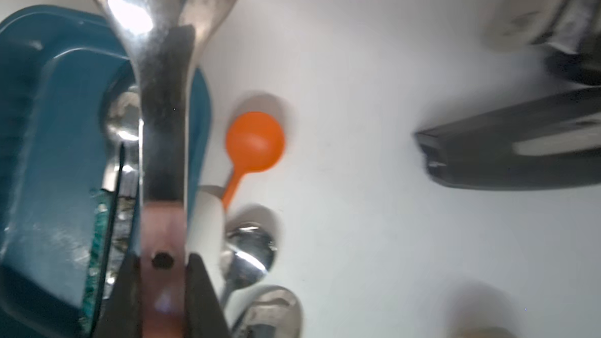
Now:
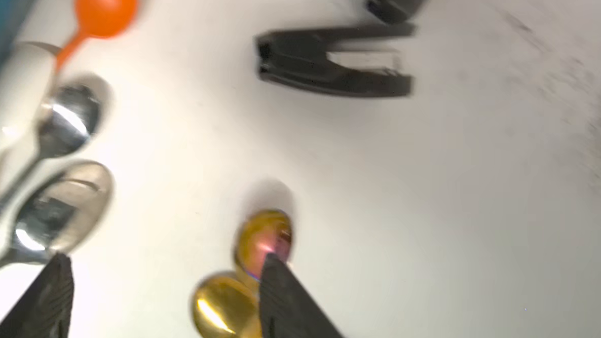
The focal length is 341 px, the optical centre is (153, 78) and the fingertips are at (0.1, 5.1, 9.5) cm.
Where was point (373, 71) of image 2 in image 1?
[584, 152]
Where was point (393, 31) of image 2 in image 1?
[600, 104]
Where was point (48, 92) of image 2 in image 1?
[224, 234]
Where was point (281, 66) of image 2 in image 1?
[457, 170]
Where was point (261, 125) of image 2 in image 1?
[447, 226]
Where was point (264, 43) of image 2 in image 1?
[429, 147]
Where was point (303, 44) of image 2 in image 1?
[478, 143]
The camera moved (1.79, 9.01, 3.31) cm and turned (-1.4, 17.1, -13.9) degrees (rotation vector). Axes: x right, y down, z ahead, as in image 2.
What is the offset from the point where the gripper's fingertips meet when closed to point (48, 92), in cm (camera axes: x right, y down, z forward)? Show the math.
In image 1: (224, 234)
Lens distortion: small, but non-square pixels can throw off triangulation
Depth ~ 21.4 cm
Right of the camera = (x - centre x) * depth / focal length = (48 - 153) * 21.4 / 341 = -6.6 cm
Down from the camera = (y - centre y) * depth / focal length = (92 - 78) * 21.4 / 341 = 0.9 cm
From the fingertips = (right, down, depth) - fingertips = (-6.6, 0.9, 21.4) - (0.1, 5.1, 9.5) = (-6.7, -4.2, 11.9) cm
Between the fingers? no
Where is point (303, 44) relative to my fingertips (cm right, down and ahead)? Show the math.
In image 1: (478, 143)
Lens distortion: small
Corrected for the turn = (478, 143) rotated by (1.4, -17.1, 13.9) degrees = (305, 174)
Parallax in y = 174 - 44 = 130 px
Pixels from centre = 174 - 78 = 96 px
Depth = (focal length * move down - pixels from centre * move ahead) / parallax = (341 * 9.01 - 96 * 3.31) / 130 = (3072.41 - 317.76) / 130 = 2754.65 / 130 = 21.2 cm
Right of the camera = (x - centre x) * depth / focal length = (303 - 153) * 21.2 / 341 = 9.3 cm
Down from the camera = (y - centre y) * depth / focal length = (44 - 78) * 21.2 / 341 = -2.1 cm
From the fingertips = (right, down, depth) - fingertips = (9.3, -2.1, 21.2) - (0.1, 5.1, 9.5) = (9.2, -7.2, 11.7) cm
Between the fingers? no
